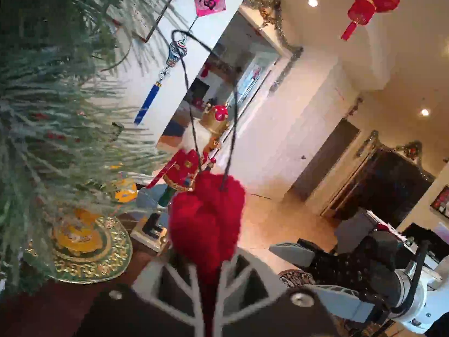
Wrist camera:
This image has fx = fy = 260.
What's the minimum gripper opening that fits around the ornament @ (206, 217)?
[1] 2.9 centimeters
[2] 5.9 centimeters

1

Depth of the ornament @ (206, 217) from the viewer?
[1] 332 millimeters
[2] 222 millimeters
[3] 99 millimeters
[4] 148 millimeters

3

